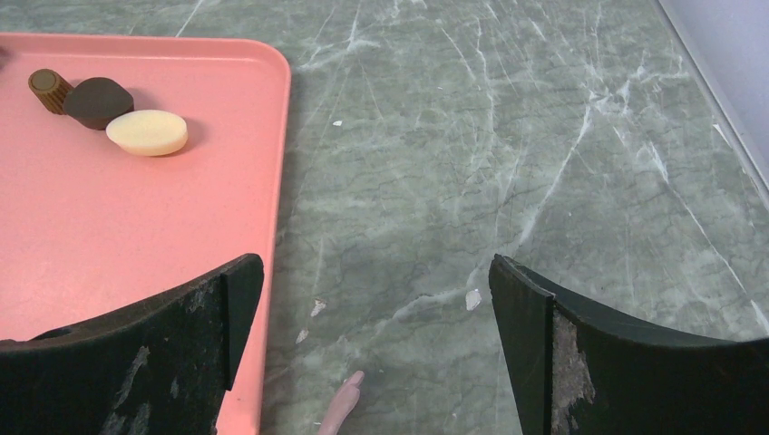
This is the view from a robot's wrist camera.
the pink tray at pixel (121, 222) left-right relation to gripper ... left
the pink tray approach depth from the gripper tips ... 0.05m
